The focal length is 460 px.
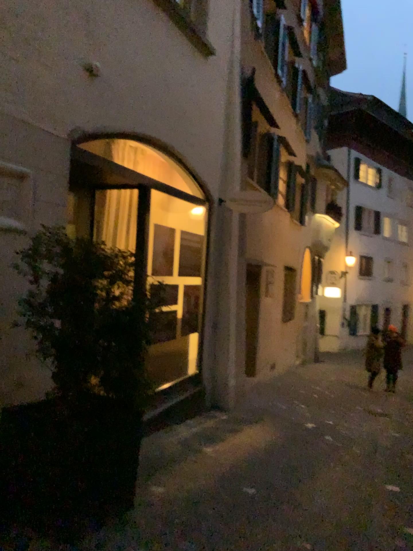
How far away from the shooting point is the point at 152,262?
4684mm

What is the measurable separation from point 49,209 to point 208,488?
87.8 inches

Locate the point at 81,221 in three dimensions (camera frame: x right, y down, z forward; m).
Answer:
(-1.19, -0.46, 4.42)

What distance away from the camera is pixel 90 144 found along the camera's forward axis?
3.46m

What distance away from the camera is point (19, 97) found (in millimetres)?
2768

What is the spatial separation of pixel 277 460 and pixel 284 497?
2.62ft

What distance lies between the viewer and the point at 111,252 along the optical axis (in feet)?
9.10

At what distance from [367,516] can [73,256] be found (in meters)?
2.65

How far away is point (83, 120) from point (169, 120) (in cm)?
139

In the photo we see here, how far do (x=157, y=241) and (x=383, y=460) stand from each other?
124 inches

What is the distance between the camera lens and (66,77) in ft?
10.3

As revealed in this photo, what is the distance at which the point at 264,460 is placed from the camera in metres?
4.03

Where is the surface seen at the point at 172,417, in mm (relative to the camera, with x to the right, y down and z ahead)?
(-362, 1593, 4941)

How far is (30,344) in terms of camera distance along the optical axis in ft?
9.66

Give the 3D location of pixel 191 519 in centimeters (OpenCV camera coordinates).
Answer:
(-9, 151, 278)

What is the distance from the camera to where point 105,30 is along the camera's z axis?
352 centimetres

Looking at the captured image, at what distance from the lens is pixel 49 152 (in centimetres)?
302
